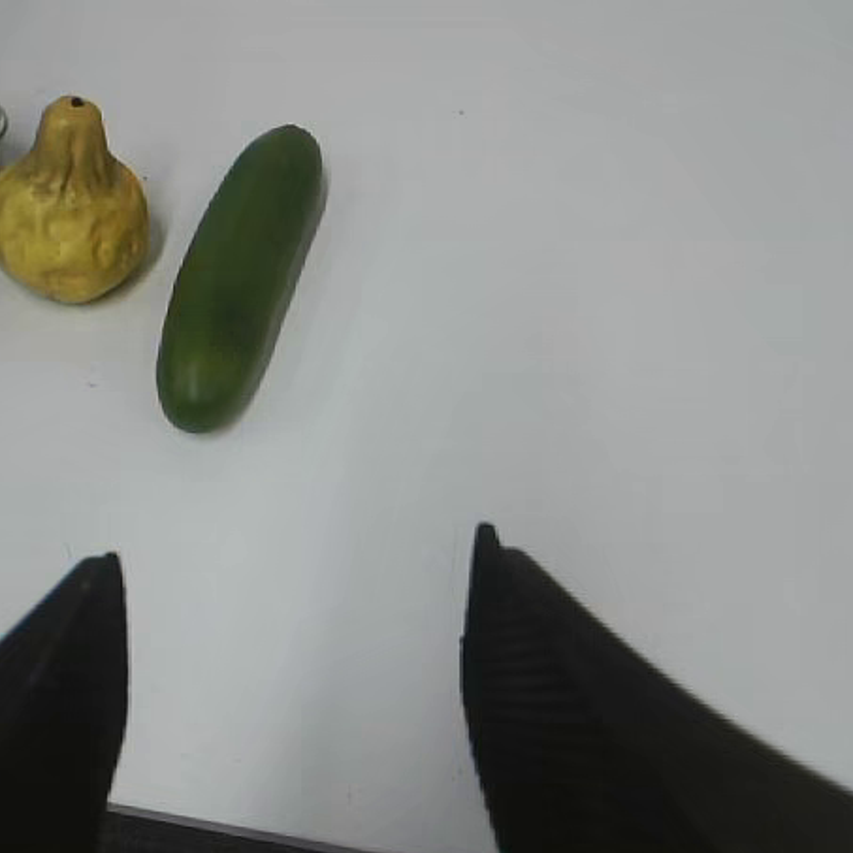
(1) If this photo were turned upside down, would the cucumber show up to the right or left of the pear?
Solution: Left.
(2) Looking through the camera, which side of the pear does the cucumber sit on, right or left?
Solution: Right.
